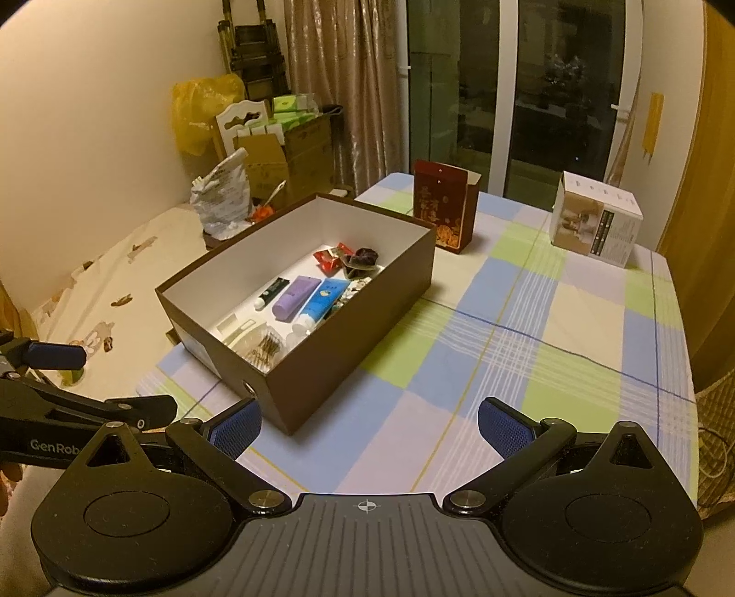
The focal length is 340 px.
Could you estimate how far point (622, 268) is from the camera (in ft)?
1.944

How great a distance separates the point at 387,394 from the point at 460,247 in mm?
345

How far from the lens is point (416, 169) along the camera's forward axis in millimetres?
580

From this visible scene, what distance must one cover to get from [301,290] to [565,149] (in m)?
1.985

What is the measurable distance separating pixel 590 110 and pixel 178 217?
7.540 ft

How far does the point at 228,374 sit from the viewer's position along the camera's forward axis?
1.255 feet

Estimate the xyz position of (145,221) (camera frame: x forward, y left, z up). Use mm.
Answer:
(1467, 1143, 497)

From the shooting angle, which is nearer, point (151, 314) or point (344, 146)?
point (151, 314)

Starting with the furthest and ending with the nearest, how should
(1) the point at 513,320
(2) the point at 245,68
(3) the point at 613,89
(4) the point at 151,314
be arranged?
(2) the point at 245,68
(3) the point at 613,89
(4) the point at 151,314
(1) the point at 513,320

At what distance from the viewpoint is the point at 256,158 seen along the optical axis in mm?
1259

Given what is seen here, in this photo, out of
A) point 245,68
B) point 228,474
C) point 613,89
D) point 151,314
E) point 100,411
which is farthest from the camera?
point 245,68

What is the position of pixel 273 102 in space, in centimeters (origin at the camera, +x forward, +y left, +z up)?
(144.3, 46.7, 108.6)

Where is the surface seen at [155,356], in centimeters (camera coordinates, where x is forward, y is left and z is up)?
(84.6, 59.9, -11.2)

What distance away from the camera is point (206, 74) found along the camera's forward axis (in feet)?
4.382

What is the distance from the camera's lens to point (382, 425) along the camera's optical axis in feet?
1.292

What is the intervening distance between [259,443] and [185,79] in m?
1.797

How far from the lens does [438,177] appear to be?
0.561m

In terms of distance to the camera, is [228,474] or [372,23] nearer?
[228,474]

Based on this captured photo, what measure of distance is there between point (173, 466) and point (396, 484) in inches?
12.24

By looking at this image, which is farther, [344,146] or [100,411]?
[344,146]

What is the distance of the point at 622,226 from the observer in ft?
1.769

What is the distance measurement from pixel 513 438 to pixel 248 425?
92 millimetres

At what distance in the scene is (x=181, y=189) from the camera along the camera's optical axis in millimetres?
1578
